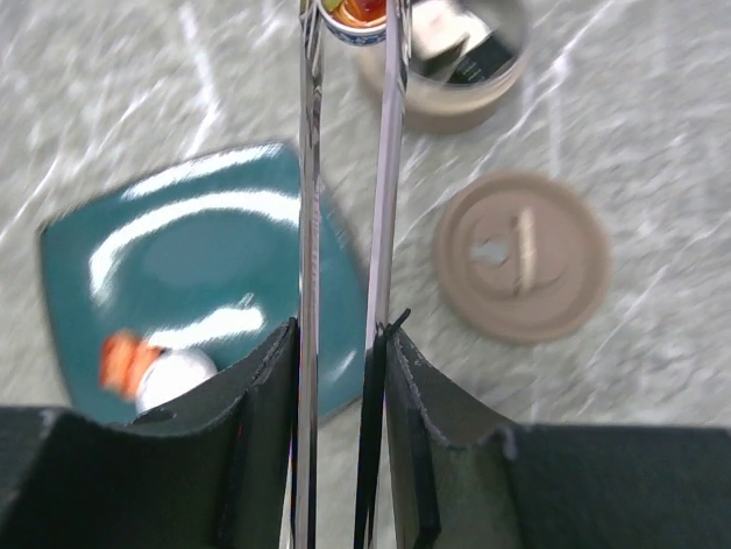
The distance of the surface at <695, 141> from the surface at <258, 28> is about 340 millimeters.
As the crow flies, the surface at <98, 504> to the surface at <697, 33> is 483 millimeters.
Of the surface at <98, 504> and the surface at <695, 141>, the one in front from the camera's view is the surface at <98, 504>.
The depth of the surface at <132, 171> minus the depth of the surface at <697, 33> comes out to -52 millimeters.
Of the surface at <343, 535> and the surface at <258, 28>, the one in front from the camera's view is the surface at <343, 535>.
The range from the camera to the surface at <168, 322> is 280 millimeters.
